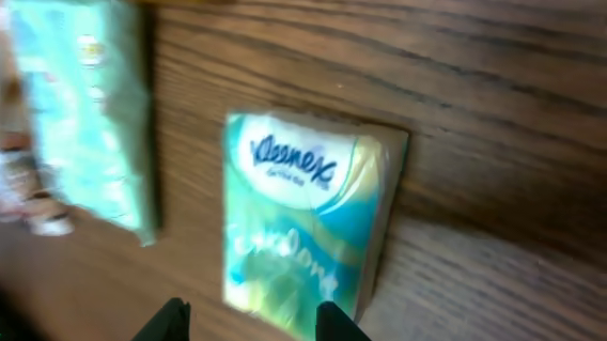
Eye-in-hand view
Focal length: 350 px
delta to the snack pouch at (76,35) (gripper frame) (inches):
left 2.9, up 2.8, forward 3.0
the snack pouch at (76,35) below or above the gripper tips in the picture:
above
